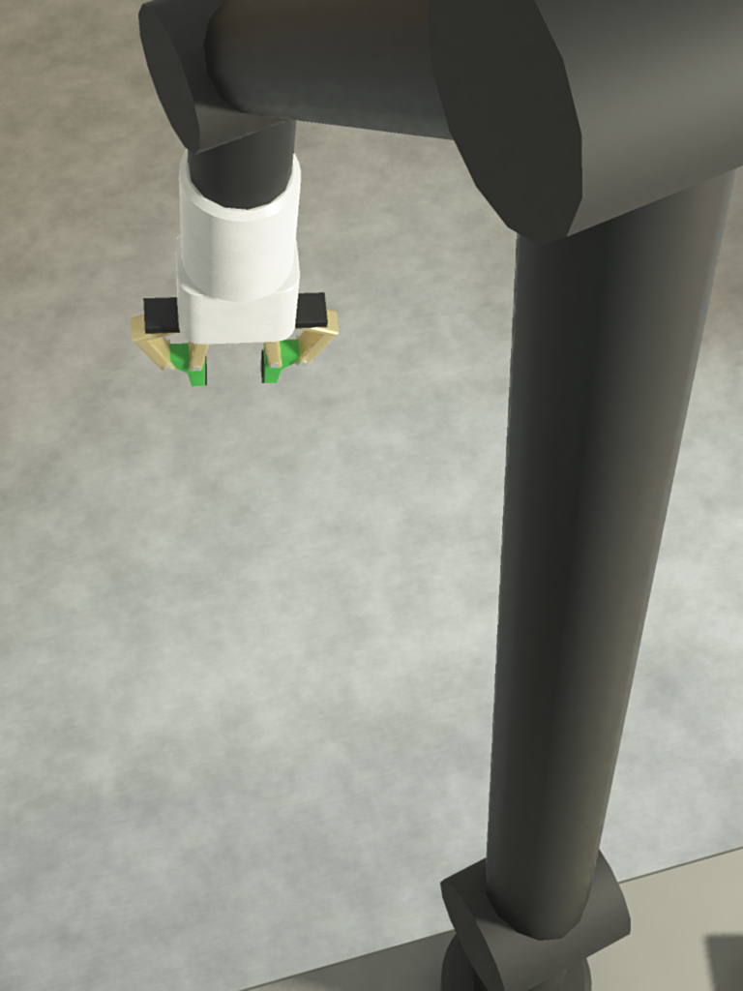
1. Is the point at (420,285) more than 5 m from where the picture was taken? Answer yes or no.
No.
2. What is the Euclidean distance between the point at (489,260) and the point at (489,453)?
0.34 m.
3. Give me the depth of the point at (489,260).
2.11 m.
